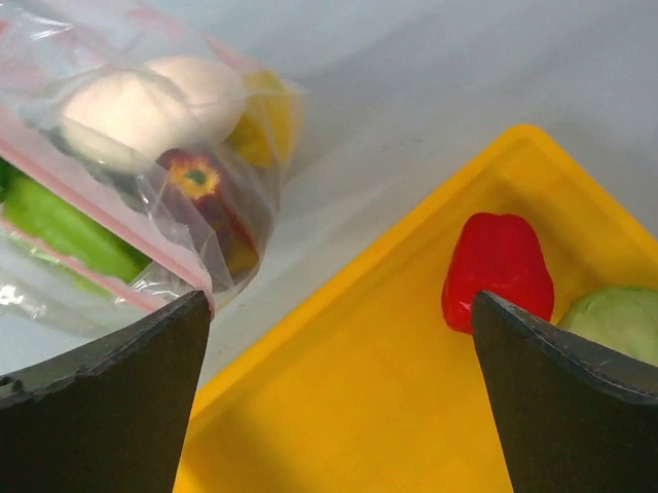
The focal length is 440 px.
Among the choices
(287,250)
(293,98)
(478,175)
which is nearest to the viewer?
(478,175)

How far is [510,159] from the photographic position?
1.057 feet

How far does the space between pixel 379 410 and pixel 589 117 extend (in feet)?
0.994

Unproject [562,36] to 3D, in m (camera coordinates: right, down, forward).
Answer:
(0.212, -0.190, 0.391)

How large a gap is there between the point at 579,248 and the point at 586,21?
21.9 centimetres

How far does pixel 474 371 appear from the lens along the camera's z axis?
0.331 meters

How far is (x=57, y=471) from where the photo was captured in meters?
0.071

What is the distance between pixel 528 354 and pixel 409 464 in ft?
0.845

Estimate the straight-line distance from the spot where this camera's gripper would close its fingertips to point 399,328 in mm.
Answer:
205

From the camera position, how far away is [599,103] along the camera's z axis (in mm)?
375

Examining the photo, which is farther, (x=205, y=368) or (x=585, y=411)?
(x=205, y=368)

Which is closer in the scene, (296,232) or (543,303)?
(543,303)

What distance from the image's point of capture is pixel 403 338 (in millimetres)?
340

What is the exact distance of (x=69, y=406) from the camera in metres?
0.073

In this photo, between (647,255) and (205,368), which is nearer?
(647,255)

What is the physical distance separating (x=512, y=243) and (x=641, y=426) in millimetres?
245

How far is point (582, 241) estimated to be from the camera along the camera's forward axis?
1.084ft

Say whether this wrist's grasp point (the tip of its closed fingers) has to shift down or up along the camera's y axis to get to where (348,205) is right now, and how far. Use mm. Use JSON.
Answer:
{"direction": "up", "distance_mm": 52}

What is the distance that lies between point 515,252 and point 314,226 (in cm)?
15.8

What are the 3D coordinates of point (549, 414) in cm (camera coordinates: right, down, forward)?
(4.7, 3.6, 9.2)

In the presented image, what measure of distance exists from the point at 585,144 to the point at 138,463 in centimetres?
39.9

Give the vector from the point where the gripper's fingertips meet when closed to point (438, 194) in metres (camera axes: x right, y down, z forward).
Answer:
(0.072, -0.054, 0.154)

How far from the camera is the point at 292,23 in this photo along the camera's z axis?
412mm

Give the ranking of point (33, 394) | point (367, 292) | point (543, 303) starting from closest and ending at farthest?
point (33, 394), point (543, 303), point (367, 292)

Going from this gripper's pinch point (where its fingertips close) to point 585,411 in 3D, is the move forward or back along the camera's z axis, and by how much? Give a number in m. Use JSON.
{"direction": "back", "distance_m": 0.071}

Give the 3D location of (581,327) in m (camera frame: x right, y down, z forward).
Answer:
(0.163, 0.052, 0.277)

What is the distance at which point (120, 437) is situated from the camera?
0.089 metres
